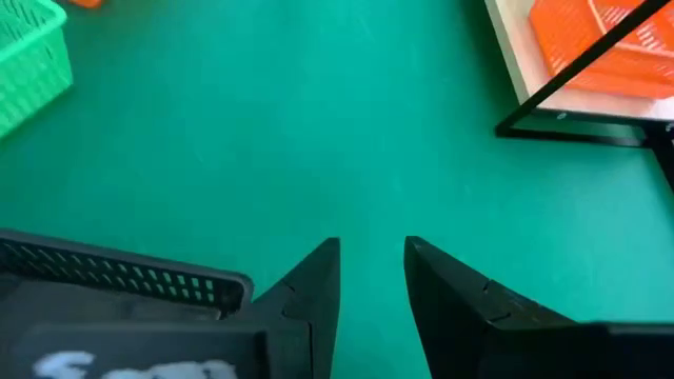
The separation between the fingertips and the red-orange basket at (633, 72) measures 31.0 centimeters.
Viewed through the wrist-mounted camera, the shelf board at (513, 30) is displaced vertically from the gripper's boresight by 8.6 centimeters up.
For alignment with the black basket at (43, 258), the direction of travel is left.
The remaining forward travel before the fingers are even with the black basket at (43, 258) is 4.6 centimeters.
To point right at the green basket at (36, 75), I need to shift 19.1 centimeters left and 5.0 centimeters up.
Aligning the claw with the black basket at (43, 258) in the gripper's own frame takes 15.3 centimeters left and 3.1 centimeters down.
